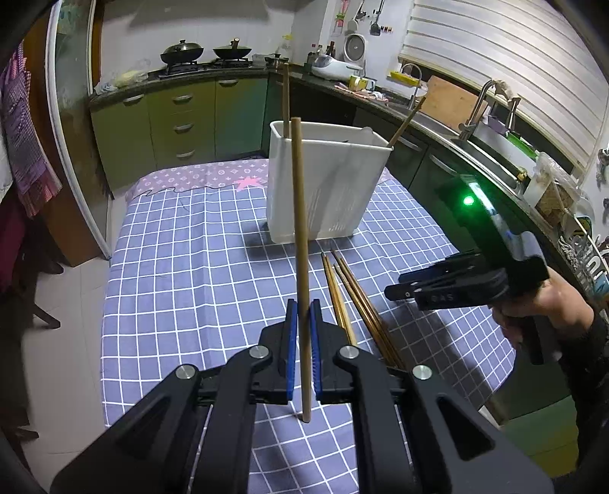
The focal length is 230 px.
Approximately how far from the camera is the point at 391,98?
116.0 cm

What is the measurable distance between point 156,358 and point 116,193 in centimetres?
175.5

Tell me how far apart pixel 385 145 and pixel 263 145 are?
1736 mm

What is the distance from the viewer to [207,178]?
41.2 centimetres

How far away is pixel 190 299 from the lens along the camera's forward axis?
0.25 m

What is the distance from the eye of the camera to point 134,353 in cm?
19.1

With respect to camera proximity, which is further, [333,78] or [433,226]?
[333,78]

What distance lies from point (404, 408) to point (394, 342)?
21.7 centimetres

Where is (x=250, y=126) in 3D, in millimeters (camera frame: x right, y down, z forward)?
(-400, -960, 1620)

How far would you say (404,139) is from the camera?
793 mm

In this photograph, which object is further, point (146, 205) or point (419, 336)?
point (146, 205)

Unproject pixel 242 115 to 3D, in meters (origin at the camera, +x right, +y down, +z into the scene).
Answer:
(-0.443, -1.004, 1.505)

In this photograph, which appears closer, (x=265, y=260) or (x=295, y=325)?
(x=295, y=325)

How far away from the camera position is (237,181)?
419 mm

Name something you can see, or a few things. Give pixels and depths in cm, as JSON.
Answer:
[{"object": "checked tablecloth", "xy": [183, 266], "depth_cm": 28.0}]

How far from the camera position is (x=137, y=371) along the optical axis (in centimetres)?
17.9

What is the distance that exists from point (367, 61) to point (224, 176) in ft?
5.18

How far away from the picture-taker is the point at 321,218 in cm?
31.3
